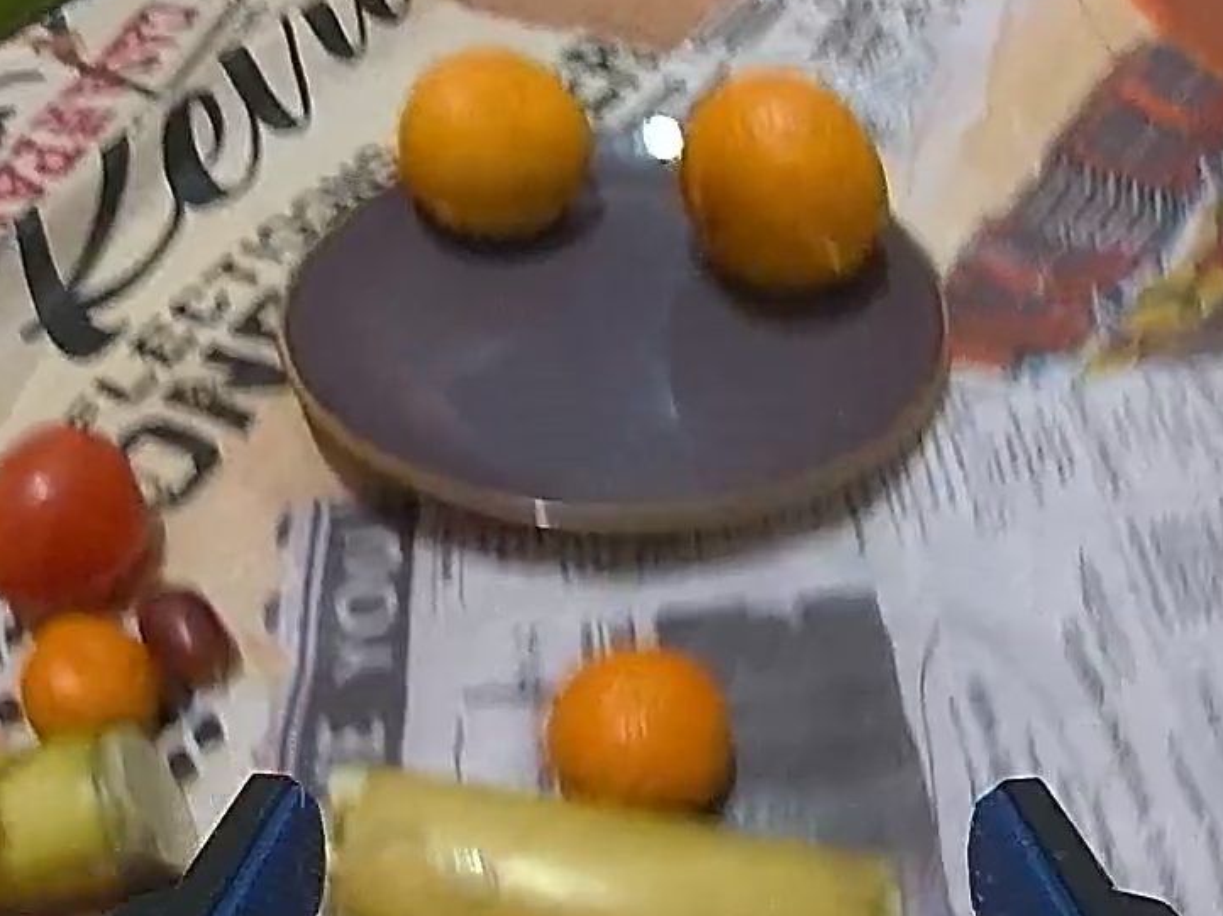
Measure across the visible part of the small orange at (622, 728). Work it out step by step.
Physical size: about 3.6 cm
Endpoints: (544, 728), (729, 728)
Size in pixels = 729 - 544 = 185 px
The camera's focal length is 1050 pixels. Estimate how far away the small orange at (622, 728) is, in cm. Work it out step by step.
Distance = focal length * physical size / size in pixels = 1050 * 3.6 / 185 = 20.4 cm
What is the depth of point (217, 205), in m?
0.366
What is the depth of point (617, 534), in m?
0.258
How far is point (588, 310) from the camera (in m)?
0.313
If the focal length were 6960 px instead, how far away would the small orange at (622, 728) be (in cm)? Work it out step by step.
Distance = focal length * physical size / size in pixels = 6960 * 3.6 / 185 = 135.4 cm
